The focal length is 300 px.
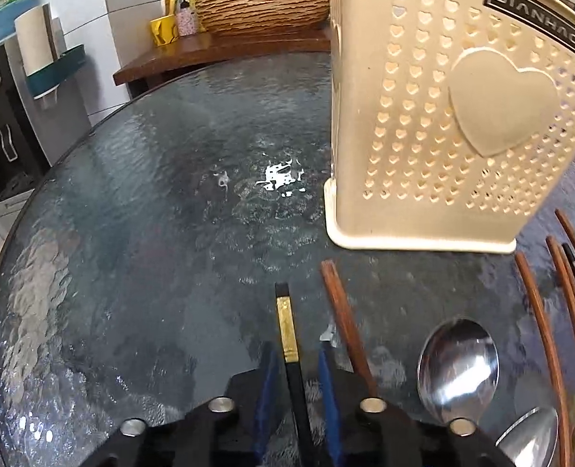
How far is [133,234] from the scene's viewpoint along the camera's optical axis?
18.6 centimetres

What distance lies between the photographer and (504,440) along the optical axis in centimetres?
8.5

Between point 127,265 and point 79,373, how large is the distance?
74mm

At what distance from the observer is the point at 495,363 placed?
3.78 inches

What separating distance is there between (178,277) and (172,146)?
158mm

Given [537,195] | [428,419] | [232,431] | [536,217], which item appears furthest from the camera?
[536,217]

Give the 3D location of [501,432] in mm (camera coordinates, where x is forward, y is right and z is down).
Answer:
(88, 104, 92)

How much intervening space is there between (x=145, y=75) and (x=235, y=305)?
2.414 feet

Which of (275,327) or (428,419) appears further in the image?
(275,327)

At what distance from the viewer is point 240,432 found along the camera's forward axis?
0.211 ft

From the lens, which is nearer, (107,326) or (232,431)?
(232,431)

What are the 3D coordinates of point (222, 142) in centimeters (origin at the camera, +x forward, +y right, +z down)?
(25.6, -5.9, -8.4)

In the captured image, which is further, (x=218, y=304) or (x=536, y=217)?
(x=536, y=217)

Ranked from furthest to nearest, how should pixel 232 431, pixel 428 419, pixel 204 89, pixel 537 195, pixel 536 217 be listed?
1. pixel 204 89
2. pixel 536 217
3. pixel 537 195
4. pixel 428 419
5. pixel 232 431

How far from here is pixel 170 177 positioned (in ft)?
0.74

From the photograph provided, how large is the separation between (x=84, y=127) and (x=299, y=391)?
0.97 m

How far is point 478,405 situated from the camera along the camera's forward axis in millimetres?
91

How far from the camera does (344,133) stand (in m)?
0.12

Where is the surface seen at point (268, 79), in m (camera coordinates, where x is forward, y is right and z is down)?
(0.374, -0.028, -0.218)

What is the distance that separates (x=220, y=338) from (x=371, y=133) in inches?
4.53

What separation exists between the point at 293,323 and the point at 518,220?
0.485ft

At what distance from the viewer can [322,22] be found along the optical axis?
2.262ft

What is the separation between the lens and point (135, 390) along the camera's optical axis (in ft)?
0.38
